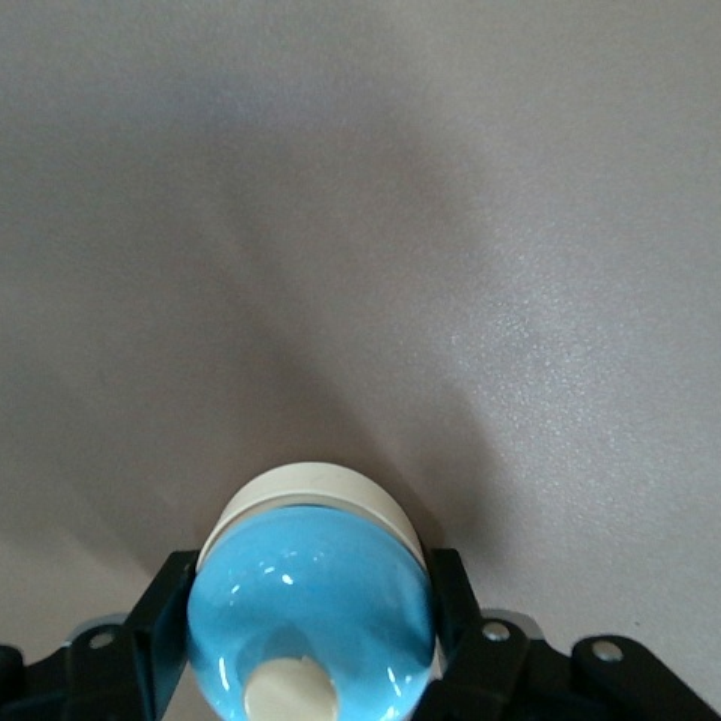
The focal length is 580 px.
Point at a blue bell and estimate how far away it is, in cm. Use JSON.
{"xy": [311, 633], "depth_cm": 11.5}
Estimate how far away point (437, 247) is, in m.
0.14
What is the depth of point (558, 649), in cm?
15.9
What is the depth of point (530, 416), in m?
0.15
